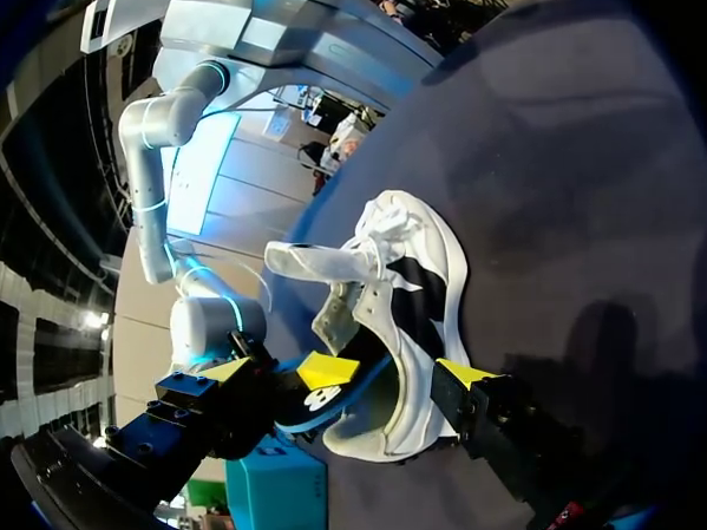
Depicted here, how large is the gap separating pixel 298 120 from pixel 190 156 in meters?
1.460

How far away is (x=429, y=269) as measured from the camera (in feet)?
0.691

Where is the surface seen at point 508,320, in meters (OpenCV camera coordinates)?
(0.133, 0.047, 0.181)

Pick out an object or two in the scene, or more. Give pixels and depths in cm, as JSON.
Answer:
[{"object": "shoe", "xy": [412, 300], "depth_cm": 19.2}]

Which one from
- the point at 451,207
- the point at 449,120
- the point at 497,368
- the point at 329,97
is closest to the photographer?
the point at 497,368

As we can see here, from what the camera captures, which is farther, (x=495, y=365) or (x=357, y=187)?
(x=357, y=187)

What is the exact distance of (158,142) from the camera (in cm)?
35.2

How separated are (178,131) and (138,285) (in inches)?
78.44

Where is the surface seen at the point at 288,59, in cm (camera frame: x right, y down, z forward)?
(-17.5, -58.0, 50.7)

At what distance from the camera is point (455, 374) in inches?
3.18

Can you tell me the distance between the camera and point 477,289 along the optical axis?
217 millimetres

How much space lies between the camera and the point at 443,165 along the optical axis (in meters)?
0.290

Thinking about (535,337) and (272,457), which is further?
(272,457)

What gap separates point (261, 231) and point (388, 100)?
1911mm

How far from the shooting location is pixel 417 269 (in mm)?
208

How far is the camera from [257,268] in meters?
2.204

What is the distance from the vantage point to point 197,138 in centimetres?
152.9

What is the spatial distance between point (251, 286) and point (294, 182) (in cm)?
132.9
